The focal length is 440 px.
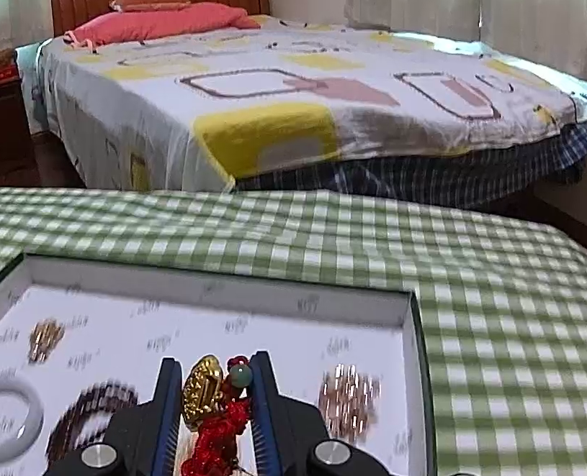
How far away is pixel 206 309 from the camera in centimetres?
33.2

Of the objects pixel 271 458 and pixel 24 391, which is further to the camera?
pixel 24 391

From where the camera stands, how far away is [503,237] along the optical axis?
0.49 metres

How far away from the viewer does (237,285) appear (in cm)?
32.4

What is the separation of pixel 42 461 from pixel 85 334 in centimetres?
11.4

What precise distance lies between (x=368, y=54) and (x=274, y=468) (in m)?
1.34

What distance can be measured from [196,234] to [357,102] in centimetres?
39.8

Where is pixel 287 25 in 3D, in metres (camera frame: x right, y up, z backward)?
(0.008, 1.175, -2.250)

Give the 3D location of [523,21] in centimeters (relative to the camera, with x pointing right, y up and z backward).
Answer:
(86.7, 77.5, -130.2)

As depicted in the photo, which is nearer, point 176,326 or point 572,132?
point 176,326

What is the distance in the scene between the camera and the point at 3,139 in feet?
5.82

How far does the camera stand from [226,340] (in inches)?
12.02

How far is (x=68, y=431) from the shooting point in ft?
0.71

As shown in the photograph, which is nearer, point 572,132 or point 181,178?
point 181,178

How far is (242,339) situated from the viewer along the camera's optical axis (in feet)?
1.01

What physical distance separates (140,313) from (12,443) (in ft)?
0.47

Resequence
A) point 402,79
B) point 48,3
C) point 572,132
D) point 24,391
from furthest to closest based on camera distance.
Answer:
point 48,3, point 572,132, point 402,79, point 24,391

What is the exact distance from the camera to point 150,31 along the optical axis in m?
1.82

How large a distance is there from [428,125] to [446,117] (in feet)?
0.30

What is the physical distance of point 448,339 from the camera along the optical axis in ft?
1.05

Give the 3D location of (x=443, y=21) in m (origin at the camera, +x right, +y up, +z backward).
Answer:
(0.646, 0.878, -1.586)

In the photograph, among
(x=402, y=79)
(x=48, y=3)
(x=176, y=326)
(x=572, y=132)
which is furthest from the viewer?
(x=48, y=3)

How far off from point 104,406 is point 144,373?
40 millimetres
